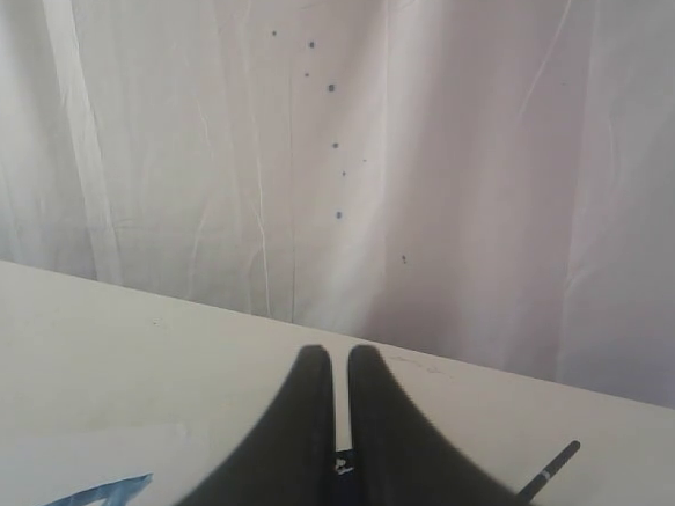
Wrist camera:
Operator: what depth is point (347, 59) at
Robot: ~77.4 cm.
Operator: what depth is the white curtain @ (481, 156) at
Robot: ~73.8 cm.
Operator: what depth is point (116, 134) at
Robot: ~99.7 cm.
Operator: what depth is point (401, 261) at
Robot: ~83.2 cm.
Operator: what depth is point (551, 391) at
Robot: ~72.2 cm.
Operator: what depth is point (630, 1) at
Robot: ~61.7 cm.
